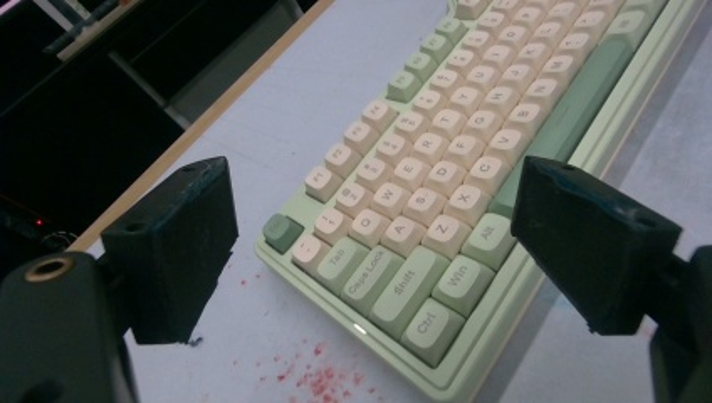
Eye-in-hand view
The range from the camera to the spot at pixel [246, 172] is 33.0 cm.
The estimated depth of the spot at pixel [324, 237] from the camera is 19.4 cm.
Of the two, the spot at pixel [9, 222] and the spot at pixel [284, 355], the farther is the spot at pixel [9, 222].
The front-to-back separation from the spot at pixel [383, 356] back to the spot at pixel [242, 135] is 22.5 cm.
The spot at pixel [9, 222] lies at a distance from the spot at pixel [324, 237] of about 182.8 cm.
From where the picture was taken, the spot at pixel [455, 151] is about 18.9 cm away.
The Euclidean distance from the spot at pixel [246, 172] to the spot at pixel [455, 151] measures 20.7 cm.
